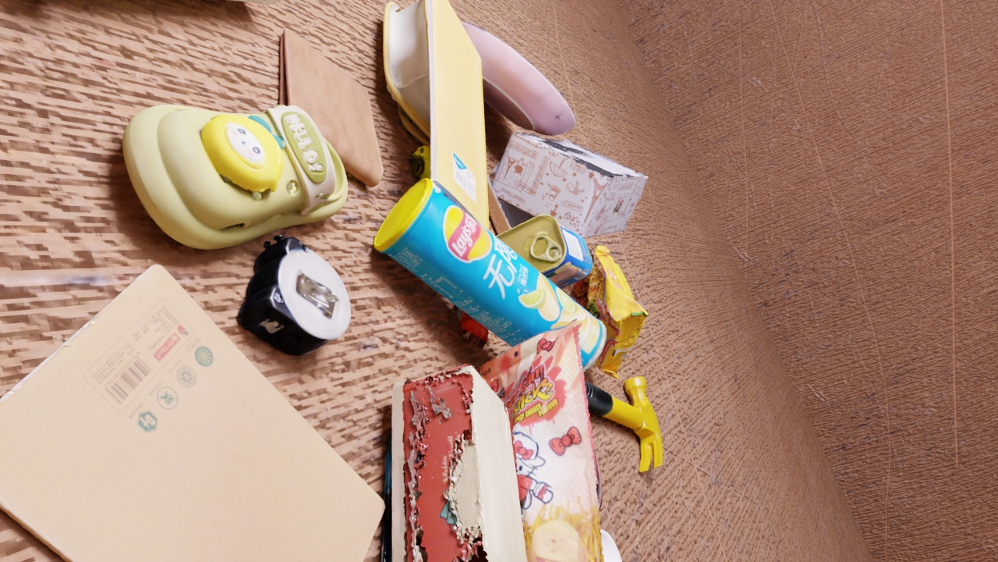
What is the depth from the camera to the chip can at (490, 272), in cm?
61.7
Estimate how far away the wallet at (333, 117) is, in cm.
60.4
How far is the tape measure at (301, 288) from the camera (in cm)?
46.2
